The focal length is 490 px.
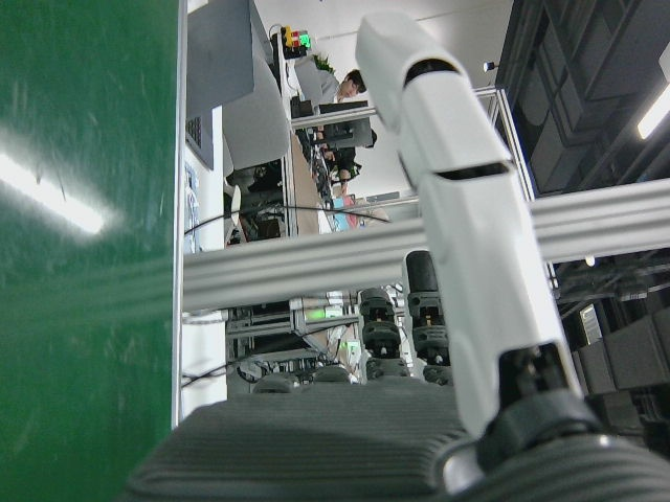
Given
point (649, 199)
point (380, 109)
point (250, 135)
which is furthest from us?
point (250, 135)

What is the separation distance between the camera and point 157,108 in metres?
0.38

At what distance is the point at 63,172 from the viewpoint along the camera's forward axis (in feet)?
0.82

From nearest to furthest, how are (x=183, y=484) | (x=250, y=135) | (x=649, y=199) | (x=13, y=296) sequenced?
(x=183, y=484), (x=13, y=296), (x=649, y=199), (x=250, y=135)

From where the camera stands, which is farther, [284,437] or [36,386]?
[36,386]

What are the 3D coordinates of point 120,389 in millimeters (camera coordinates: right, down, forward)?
(-122, 77, 275)

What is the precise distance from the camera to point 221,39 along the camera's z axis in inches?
43.52

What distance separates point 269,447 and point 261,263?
0.44 m

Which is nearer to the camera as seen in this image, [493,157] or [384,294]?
[493,157]

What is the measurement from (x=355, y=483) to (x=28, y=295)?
0.20 m

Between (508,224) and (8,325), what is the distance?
20.5 centimetres

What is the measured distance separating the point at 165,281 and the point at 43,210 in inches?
5.10

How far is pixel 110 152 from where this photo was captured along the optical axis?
0.986 ft

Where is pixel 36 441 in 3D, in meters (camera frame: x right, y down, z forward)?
(-0.128, 0.080, 0.205)

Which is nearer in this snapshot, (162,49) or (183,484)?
(183,484)

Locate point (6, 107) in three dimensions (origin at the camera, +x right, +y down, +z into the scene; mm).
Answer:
(-147, -66, 215)

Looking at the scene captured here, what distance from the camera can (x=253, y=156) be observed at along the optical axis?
1.94 metres

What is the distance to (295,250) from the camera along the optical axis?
512 mm

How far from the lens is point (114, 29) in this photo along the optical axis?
12.87 inches

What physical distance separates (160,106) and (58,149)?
15.3 centimetres

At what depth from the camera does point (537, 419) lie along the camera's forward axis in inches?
2.62

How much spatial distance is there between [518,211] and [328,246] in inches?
16.94

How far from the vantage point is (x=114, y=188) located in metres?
0.30
